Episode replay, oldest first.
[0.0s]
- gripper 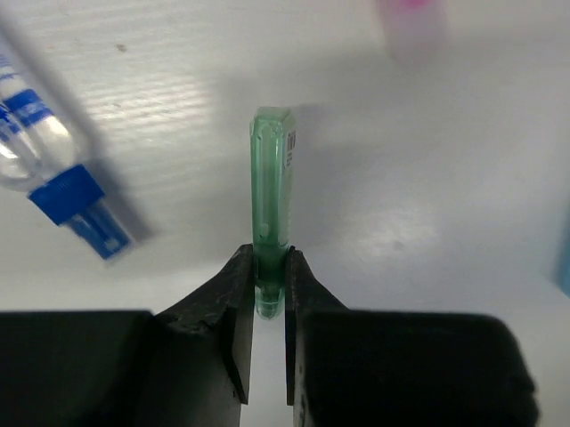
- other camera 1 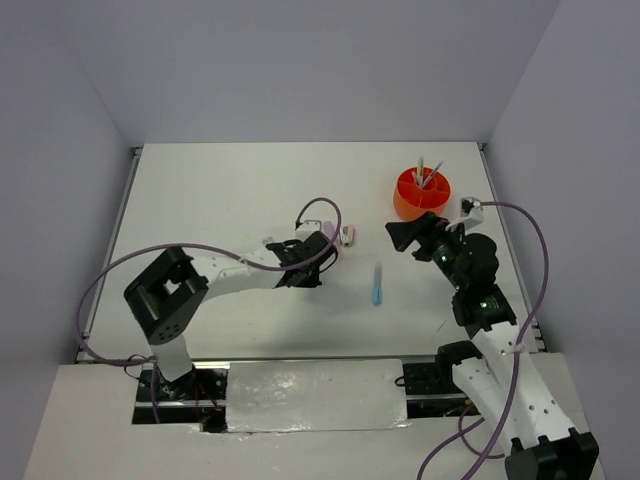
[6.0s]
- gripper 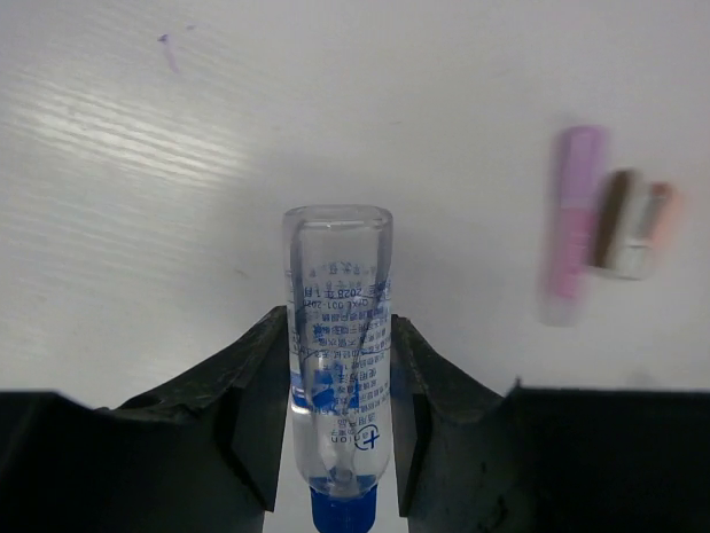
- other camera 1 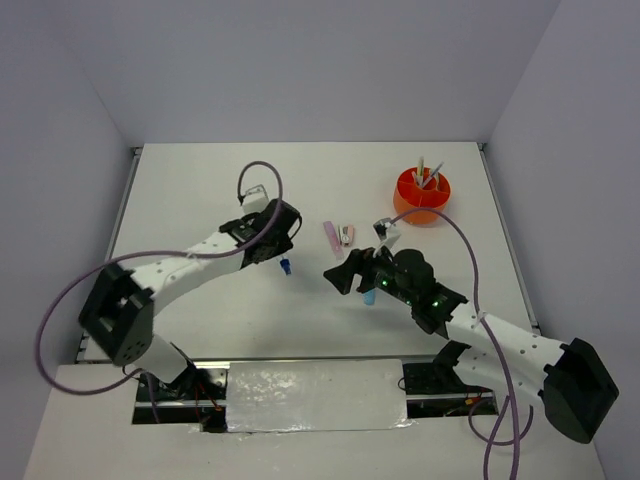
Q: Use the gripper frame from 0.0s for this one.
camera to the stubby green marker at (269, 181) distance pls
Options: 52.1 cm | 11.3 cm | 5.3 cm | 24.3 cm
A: 11.3 cm
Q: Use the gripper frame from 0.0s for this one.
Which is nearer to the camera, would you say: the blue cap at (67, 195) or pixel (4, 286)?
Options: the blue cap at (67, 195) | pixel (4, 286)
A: the blue cap at (67, 195)
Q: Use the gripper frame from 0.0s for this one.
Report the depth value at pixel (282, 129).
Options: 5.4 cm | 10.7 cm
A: 10.7 cm
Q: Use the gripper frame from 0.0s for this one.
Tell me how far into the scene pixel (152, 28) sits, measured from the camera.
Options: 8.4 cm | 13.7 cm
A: 13.7 cm
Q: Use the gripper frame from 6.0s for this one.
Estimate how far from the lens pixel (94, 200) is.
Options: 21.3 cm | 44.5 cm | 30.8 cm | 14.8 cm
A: 21.3 cm
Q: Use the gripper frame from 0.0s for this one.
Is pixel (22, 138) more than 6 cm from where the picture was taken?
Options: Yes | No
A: Yes
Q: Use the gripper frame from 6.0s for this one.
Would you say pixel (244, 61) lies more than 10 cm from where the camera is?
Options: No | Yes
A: Yes
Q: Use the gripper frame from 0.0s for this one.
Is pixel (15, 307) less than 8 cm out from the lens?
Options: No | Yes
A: No
